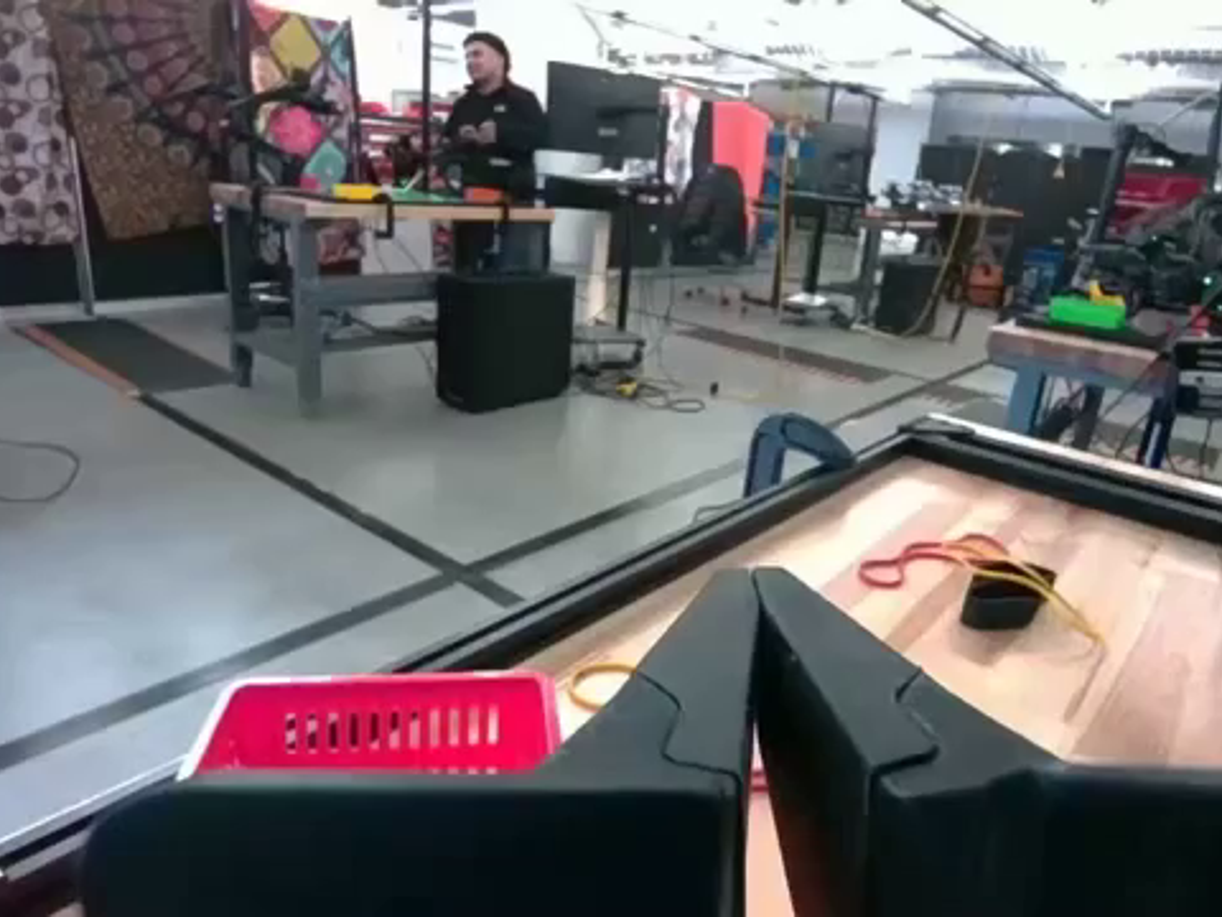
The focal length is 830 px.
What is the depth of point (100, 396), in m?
3.355
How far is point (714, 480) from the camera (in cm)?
316.8
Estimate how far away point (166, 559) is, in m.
2.202
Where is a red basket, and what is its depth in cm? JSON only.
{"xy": [431, 724], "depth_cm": 29.5}
